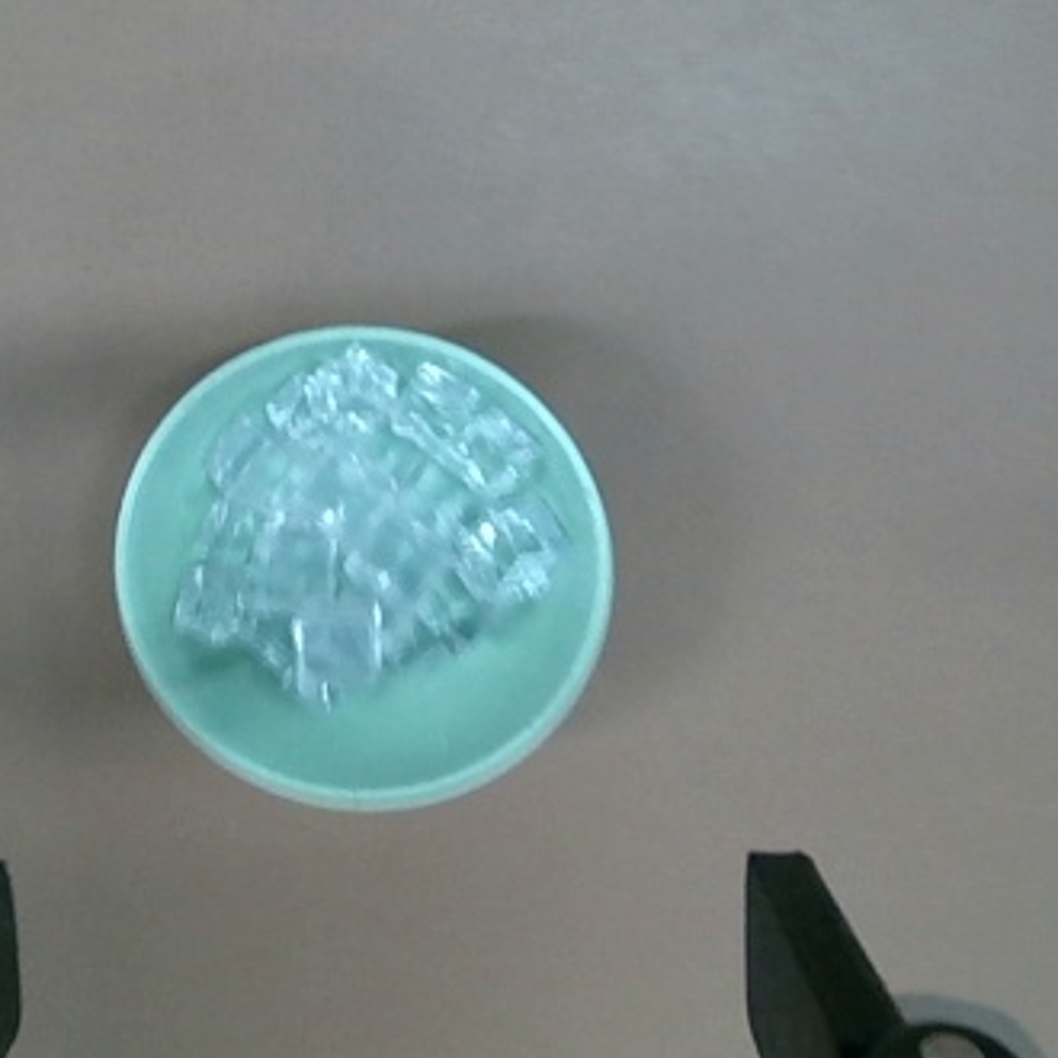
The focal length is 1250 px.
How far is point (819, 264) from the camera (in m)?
0.370
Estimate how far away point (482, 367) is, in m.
0.322
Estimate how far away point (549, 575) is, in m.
0.354
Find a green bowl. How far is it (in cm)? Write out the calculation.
Pixel: (450, 719)
Endpoints: (113, 569), (610, 569)
Span in pixels = 610 − 113 = 497 px
Physical span ≈ 13.3 cm
Depth = focal length × physical span ÷ span in pixels = 1250 × 13.3 ÷ 497 = 33.5 cm
